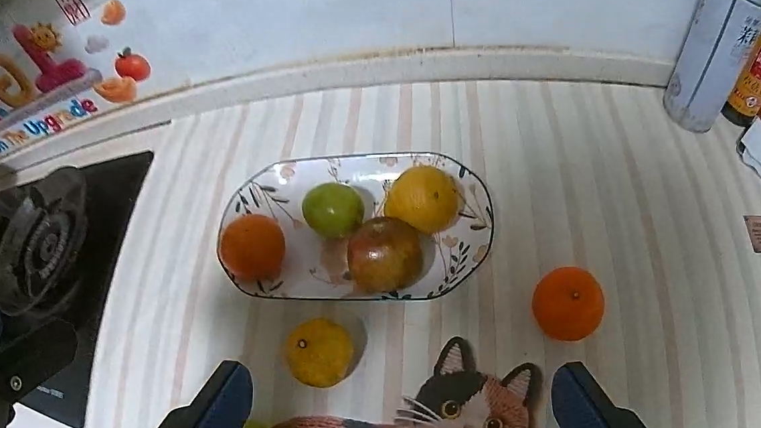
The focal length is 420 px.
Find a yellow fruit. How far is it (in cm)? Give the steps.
Position in the image: (423, 198)
Edges: (393, 184), (457, 212)
Apparent size = √((457 - 393)² + (212 - 184)²) = 70 px
True size ≈ 6.2 cm
Distance = focal length · true size / apparent size = 420 · 6.2 / 70 = 37.2 cm
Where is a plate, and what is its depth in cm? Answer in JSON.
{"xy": [315, 264], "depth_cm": 39.9}
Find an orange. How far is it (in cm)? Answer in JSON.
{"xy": [568, 298], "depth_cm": 31.3}
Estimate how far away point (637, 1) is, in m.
0.358
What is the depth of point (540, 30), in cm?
42.6
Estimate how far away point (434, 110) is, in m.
0.476
